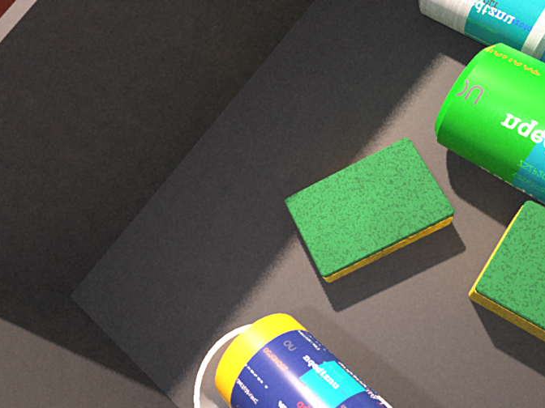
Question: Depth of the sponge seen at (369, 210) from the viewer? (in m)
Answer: Roughly 0.401 m from the viewpoint.

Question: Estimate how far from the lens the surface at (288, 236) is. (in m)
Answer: Its depth is about 0.438 m.

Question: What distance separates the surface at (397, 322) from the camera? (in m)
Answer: Maybe 0.402 m.

